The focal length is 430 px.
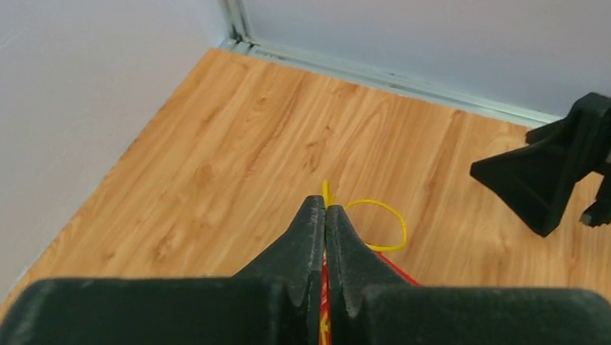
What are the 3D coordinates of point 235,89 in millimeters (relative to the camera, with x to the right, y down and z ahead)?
(-115, -138, 721)

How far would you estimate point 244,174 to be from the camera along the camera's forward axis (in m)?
0.624

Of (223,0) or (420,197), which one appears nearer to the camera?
(420,197)

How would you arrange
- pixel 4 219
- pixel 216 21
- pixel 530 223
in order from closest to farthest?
1. pixel 530 223
2. pixel 4 219
3. pixel 216 21

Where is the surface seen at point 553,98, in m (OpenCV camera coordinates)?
(0.393, -0.117, 0.658)

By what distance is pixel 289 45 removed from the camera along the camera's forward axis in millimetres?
813

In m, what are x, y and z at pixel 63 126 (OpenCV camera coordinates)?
(-0.307, -0.059, 0.560)

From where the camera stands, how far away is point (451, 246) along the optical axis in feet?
1.738

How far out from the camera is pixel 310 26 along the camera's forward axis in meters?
0.754

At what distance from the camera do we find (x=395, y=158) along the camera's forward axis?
2.002 ft

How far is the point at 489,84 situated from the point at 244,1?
1.474 ft

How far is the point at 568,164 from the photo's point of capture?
0.254 metres

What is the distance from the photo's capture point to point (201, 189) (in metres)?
0.619

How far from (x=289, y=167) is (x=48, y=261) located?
339 millimetres

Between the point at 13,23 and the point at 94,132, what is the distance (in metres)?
0.178

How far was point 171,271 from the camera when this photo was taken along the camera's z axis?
556 millimetres

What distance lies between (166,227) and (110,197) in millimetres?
105

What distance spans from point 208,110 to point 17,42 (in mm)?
278

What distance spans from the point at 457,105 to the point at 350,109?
0.180m

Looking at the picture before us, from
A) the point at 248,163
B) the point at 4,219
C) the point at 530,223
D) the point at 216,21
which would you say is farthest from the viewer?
the point at 216,21

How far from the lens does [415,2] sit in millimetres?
627

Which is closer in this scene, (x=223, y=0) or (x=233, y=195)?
(x=233, y=195)
